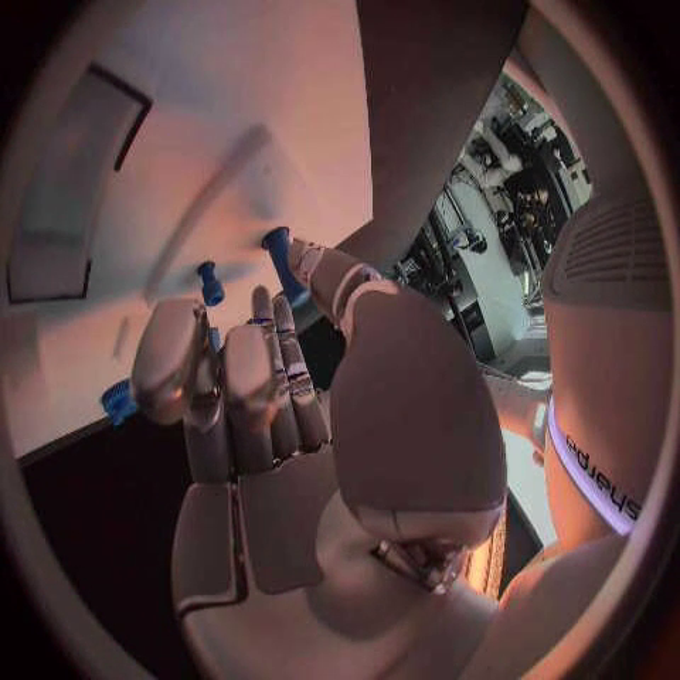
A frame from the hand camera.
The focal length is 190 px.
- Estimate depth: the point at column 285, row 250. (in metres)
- 0.118 m
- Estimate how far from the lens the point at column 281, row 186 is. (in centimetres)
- 9.3 cm
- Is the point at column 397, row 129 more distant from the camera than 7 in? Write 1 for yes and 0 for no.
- 0
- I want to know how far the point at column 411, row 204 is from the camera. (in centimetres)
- 23.9 cm
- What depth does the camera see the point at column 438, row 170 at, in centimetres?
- 18.0 cm
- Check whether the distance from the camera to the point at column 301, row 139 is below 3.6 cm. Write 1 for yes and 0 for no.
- 0
